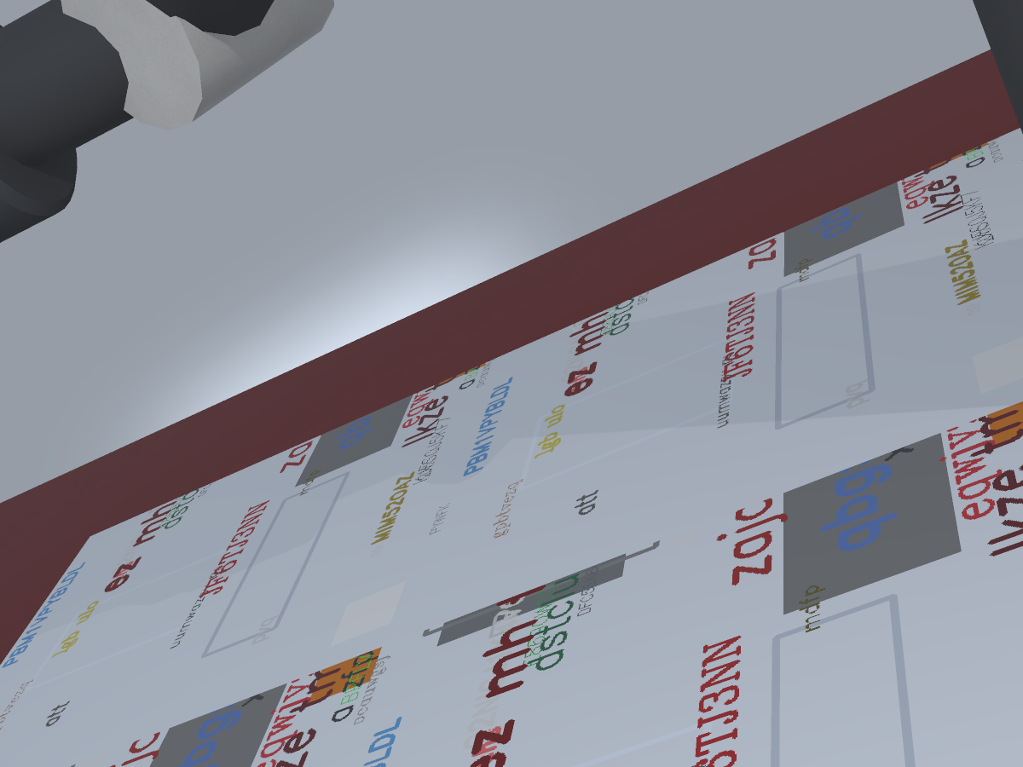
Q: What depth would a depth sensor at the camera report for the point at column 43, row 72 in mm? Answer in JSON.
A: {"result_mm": 471}
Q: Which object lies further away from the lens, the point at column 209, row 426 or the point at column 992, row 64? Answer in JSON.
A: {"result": "point at column 209, row 426"}
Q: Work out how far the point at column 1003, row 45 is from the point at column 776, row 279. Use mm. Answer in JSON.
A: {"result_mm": 834}
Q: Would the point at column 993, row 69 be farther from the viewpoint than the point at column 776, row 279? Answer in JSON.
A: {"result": true}
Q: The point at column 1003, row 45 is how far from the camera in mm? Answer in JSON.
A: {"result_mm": 172}
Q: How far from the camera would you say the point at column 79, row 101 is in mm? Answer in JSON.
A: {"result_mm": 474}
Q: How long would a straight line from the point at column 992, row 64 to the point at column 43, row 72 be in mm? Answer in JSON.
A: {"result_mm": 3969}
